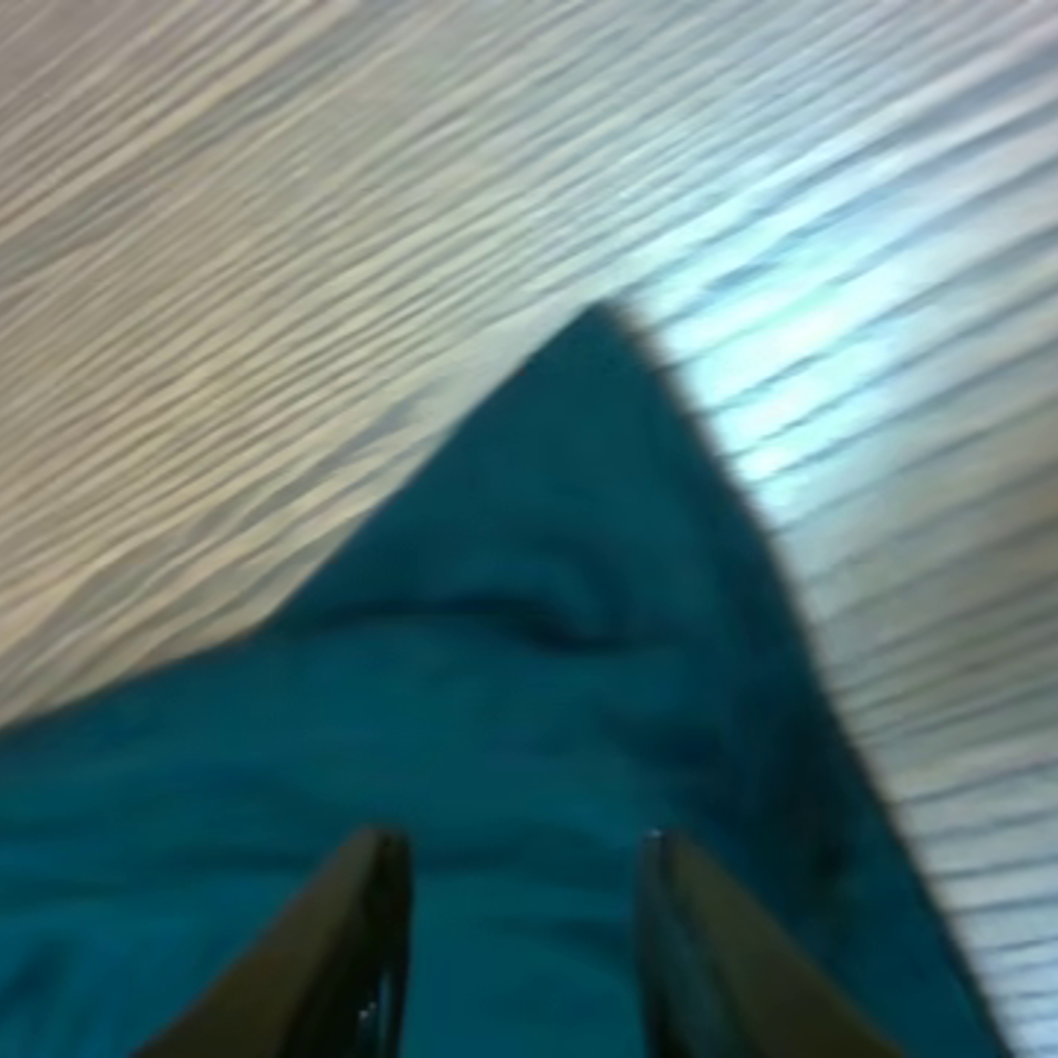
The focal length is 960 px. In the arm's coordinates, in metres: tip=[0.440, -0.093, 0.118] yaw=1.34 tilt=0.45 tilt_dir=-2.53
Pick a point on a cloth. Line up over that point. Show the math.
Cloth: pixel (521, 689)
Where the gripper would land: (709, 614)
Error right in the picture ≈ -0.043 m
Error up in the picture ≈ -0.021 m
Picture right, in the arm's axes = (cos(yaw), sin(yaw)) = (cos(1.34), sin(1.34)) = (0.229, 0.973)
Picture up, in the arm's axes = (-sin(yaw), cos(yaw)) = (-0.973, 0.229)
Move = error right · picture right + error up · picture up = -0.043 · (0.229, 0.973) + (-0.021) · (-0.973, 0.229) = (0.011, -0.047) m
Goal = tip + move = (0.440, -0.093) + (0.011, -0.047) = (0.451, -0.140) m
Distance to move = √(0.011² + (-0.047)²) = 0.048 m
Already lined up (within 0.02 m)? 0.048 ≥ 0.02, so no
